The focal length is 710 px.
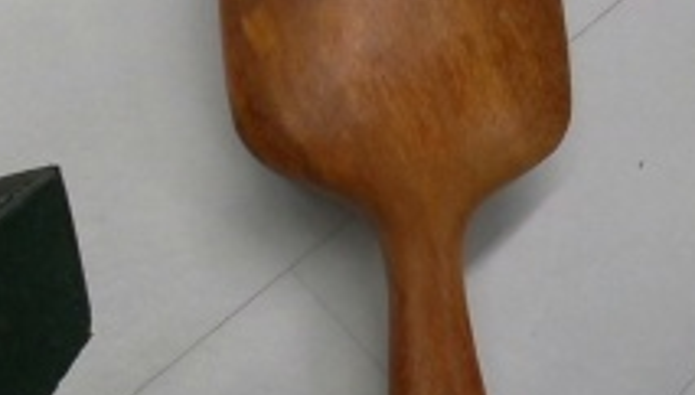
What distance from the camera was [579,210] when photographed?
0.632ft

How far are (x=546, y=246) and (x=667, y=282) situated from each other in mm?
35

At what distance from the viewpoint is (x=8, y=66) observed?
0.191 metres

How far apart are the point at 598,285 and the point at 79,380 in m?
0.131

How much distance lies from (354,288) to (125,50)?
3.51 inches

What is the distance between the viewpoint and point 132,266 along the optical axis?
6.81 inches

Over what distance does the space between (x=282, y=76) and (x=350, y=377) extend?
0.235 feet

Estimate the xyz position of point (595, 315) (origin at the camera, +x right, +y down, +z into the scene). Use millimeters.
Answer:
(65, 31, 181)

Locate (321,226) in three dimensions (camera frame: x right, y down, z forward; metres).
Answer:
(-0.006, 0.008, 0.183)

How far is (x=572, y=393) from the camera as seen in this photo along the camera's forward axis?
0.172m

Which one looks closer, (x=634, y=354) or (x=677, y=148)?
(x=634, y=354)

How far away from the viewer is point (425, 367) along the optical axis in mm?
145

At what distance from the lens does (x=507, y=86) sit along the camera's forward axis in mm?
159

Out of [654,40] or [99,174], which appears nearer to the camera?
[99,174]

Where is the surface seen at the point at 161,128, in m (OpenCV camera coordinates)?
(-0.048, -0.017, 0.189)

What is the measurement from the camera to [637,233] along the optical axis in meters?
0.192

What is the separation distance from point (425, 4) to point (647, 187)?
88 mm

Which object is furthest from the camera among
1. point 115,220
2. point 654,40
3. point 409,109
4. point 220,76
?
point 654,40

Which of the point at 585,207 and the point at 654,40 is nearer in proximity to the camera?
the point at 585,207

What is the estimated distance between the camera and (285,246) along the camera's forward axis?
0.180m

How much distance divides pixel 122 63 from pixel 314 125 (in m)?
0.070

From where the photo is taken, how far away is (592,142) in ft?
0.663

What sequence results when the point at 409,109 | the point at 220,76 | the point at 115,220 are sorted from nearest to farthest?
the point at 409,109
the point at 115,220
the point at 220,76
